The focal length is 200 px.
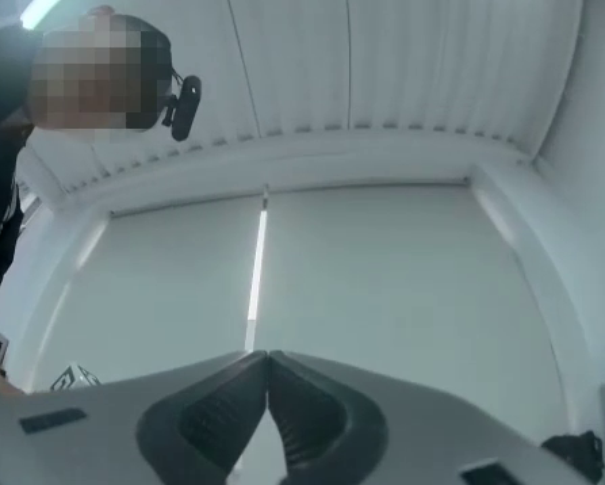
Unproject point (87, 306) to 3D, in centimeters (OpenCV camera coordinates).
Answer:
(-156.6, 47.3, 97.8)

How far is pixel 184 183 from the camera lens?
1.558m

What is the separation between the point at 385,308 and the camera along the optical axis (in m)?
0.983

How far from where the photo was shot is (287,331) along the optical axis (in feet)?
3.037

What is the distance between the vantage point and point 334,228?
4.375 ft

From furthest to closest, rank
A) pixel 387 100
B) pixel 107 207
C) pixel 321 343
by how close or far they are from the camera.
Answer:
pixel 107 207, pixel 387 100, pixel 321 343

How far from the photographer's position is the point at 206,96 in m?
1.264

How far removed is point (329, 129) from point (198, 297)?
157.4 cm

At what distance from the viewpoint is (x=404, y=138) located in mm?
1527

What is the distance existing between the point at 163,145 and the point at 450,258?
2.367 metres

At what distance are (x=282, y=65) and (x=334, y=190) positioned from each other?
983 millimetres

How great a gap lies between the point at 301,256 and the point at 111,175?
222.7 centimetres

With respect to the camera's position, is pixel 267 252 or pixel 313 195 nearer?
pixel 267 252

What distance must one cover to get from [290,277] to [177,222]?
1.065m

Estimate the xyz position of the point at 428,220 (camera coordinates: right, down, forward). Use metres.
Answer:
(0.873, -0.157, 1.349)

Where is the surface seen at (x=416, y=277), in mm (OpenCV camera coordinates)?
(631, 184, 1084)

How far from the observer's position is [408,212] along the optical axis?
1.404m

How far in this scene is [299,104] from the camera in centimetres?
141.1

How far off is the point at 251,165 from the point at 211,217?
511 mm

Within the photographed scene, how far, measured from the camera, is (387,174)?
158.2 centimetres

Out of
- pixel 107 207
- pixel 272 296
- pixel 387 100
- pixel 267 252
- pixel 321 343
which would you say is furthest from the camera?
pixel 107 207

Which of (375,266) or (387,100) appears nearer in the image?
(375,266)

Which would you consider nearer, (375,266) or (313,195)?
(375,266)
